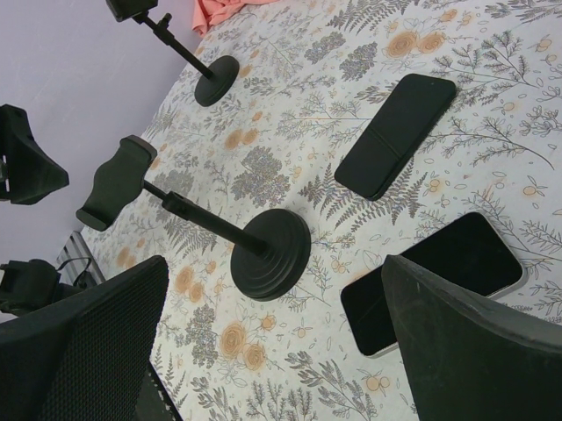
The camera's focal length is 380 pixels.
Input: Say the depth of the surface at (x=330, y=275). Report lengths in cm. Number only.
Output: 39.0
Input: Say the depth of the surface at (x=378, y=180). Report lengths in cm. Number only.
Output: 39.3
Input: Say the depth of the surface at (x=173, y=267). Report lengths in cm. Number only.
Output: 57.5
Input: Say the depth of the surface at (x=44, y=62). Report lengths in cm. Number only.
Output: 78.1
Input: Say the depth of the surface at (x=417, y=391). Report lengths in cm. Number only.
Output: 11.5
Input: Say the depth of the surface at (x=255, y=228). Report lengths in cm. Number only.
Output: 46.9
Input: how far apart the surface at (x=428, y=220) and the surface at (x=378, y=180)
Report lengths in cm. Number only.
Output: 7.0
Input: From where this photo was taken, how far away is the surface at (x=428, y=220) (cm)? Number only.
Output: 34.8
